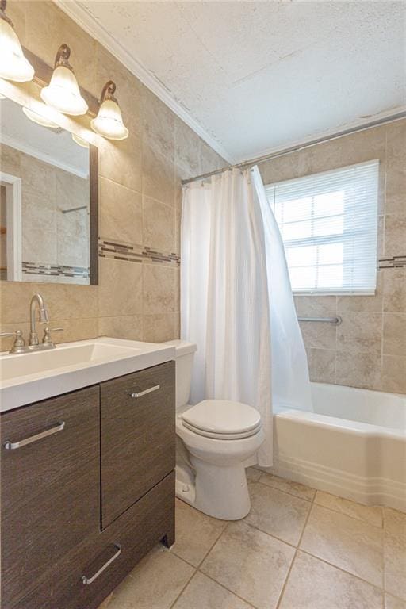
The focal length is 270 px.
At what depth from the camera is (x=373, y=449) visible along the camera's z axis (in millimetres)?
1395

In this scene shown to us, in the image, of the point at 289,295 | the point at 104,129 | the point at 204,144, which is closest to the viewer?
the point at 104,129

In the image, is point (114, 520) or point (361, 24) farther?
point (361, 24)

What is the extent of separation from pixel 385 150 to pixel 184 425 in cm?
237

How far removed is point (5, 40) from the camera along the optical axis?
929 mm

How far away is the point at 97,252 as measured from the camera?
4.47 ft

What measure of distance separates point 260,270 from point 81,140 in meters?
1.13

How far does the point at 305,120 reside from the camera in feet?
6.78

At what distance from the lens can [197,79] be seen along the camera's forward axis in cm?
167

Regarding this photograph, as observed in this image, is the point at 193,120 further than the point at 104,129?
Yes

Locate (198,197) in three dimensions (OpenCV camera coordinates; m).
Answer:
(-0.03, -0.74, 1.90)

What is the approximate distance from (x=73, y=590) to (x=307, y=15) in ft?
7.90

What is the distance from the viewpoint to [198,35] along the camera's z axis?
1.39m

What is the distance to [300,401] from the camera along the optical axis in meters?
1.77

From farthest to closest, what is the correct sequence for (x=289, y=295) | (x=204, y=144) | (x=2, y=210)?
(x=204, y=144), (x=289, y=295), (x=2, y=210)

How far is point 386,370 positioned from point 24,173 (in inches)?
98.7

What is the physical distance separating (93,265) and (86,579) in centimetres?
116

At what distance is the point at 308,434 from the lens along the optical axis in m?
1.54

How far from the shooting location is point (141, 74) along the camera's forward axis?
1.60 metres

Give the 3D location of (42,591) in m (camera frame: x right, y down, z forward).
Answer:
(-0.40, 0.72, 0.68)

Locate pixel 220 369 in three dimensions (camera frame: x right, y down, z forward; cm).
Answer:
(11, 42, 175)

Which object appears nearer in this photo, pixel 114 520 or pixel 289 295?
pixel 114 520

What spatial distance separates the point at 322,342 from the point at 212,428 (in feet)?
4.67
